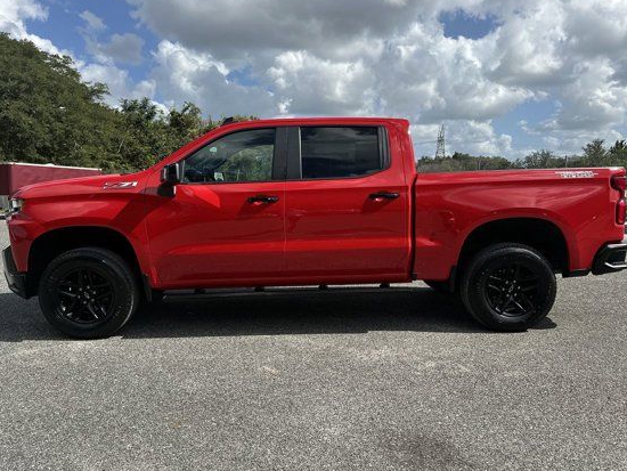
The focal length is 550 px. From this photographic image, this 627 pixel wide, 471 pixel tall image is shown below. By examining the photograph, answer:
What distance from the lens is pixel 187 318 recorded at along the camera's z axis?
18.6 feet

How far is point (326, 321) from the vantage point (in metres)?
5.51

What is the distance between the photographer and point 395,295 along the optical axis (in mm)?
6649

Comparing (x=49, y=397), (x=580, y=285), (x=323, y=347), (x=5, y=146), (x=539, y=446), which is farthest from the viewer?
(x=5, y=146)

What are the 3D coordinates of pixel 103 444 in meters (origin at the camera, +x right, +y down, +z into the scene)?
(-1.15, 1.14, 3.01)

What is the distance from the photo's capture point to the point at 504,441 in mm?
3012

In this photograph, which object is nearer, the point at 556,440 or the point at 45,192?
the point at 556,440

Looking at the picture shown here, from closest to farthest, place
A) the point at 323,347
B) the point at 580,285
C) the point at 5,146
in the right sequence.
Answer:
1. the point at 323,347
2. the point at 580,285
3. the point at 5,146

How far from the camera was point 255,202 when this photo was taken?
486cm

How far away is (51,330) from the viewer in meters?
5.26

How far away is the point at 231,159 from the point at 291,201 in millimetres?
679

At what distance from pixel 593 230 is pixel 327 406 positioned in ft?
10.2

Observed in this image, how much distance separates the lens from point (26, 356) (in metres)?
4.49

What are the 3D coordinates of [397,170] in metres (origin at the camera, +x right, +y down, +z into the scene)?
(0.76, -0.59, 5.02)

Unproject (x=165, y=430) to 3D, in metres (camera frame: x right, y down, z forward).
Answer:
(-0.85, 1.12, 3.17)

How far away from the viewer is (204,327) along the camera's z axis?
530 cm

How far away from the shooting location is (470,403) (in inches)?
138

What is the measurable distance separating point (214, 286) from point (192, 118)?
48.1 meters

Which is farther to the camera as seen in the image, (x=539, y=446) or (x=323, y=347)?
(x=323, y=347)

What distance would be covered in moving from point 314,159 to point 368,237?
0.87m

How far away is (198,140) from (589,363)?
12.2 feet

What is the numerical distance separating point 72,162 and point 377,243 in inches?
1352
